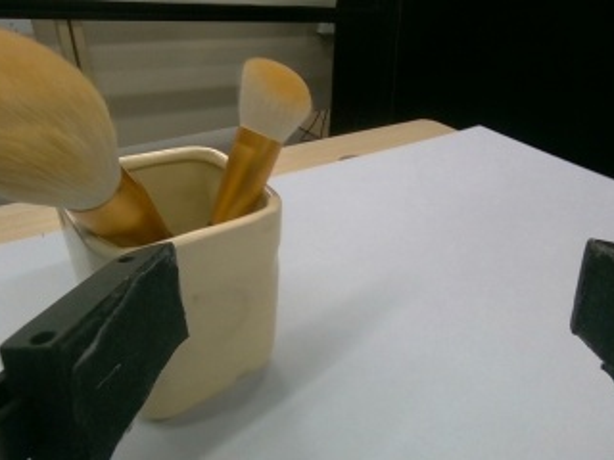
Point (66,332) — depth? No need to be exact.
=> approximately 6 cm
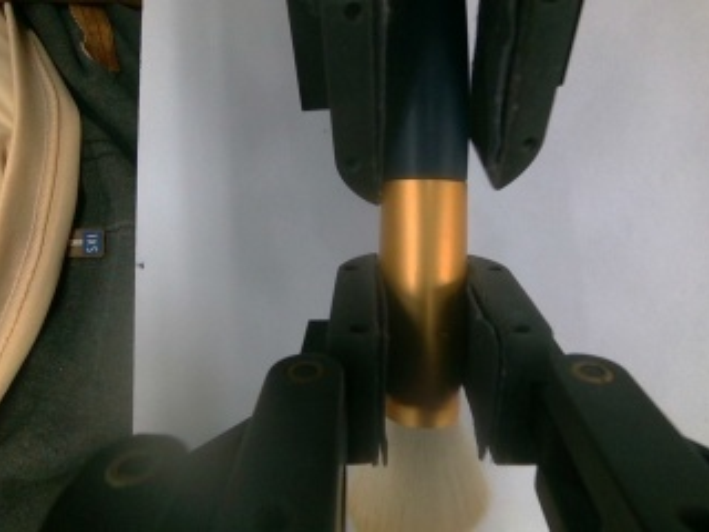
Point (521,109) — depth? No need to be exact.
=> approximately 9 cm
